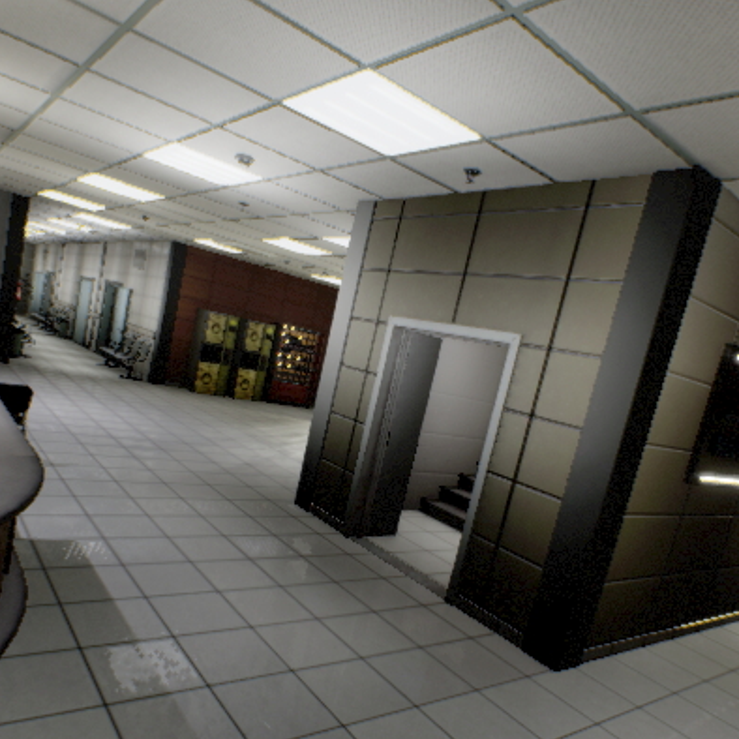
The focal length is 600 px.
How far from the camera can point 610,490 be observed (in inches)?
151

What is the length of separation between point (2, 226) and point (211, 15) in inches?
420

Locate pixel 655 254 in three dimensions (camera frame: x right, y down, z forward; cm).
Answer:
(177, -69, 389)

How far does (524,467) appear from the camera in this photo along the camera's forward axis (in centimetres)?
437

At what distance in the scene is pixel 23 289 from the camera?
27.8 meters

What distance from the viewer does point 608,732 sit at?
324cm

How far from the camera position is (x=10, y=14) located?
380 cm

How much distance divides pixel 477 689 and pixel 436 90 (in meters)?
3.45

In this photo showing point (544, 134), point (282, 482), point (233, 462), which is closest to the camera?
point (544, 134)

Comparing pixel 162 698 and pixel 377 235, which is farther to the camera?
pixel 377 235

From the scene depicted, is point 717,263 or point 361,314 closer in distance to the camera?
point 717,263

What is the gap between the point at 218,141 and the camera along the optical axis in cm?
546

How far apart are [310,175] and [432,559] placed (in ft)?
12.6

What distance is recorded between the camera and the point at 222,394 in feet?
46.9

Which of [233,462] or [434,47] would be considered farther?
[233,462]

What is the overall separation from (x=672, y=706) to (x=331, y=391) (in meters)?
4.03

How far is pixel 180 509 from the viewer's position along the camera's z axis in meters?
5.47

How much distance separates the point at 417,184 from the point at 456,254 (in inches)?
27.8

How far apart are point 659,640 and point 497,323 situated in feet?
9.66

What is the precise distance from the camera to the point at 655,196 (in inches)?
156

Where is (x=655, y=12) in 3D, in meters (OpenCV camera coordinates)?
(1.08, -1.33, 2.49)

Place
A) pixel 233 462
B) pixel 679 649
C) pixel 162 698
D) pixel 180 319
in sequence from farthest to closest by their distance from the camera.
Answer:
1. pixel 180 319
2. pixel 233 462
3. pixel 679 649
4. pixel 162 698

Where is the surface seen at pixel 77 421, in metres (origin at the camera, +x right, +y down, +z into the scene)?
(-4.08, 0.76, 8.25)
